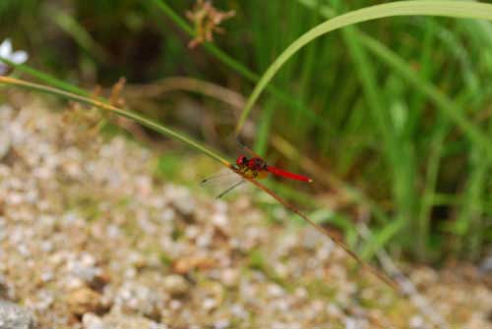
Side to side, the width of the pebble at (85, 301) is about 10 millimeters.
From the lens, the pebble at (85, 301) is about 345 millimeters away.
